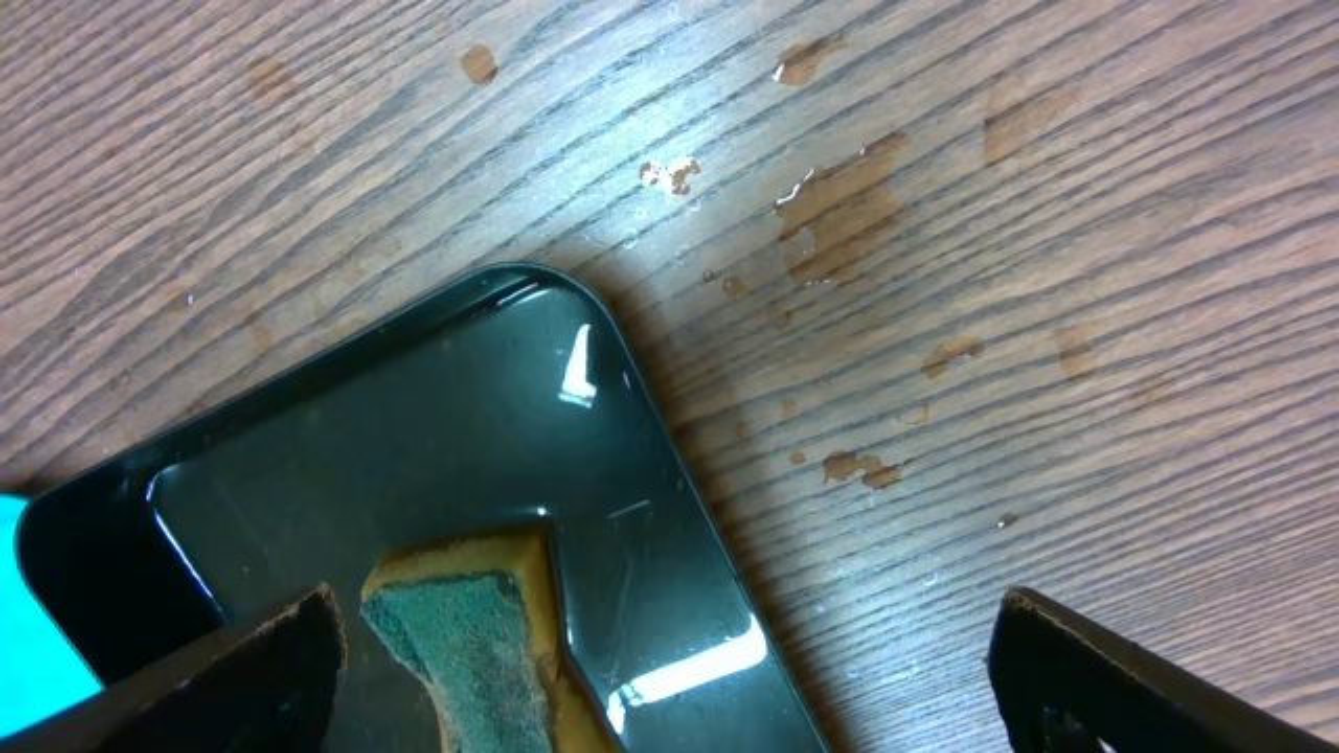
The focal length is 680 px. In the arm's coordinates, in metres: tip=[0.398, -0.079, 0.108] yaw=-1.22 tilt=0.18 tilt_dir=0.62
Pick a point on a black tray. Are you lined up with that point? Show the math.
Black tray: at (314, 503)
Where the gripper would land: (683, 392)
Offset right in the picture ≈ -0.121 m
Offset up in the picture ≈ -0.040 m
Picture right, in the arm's axes = (cos(yaw), sin(yaw)) = (cos(-1.22), sin(-1.22)) = (0.344, -0.939)
Picture up, in the arm's axes = (-sin(yaw), cos(yaw)) = (0.939, 0.344)
Move = offset right × picture right + offset up × picture up = -0.121 × (0.344, -0.939) + (-0.040) × (0.939, 0.344) = (-0.079, 0.100) m
New position = tip + move = (0.398, -0.079) + (-0.079, 0.100) = (0.319, 0.021) m
Length of the move = √((-0.079)² + 0.100²) = 0.127 m
Lined up (within 0.02 m)? 0.127 ≥ 0.02, so no
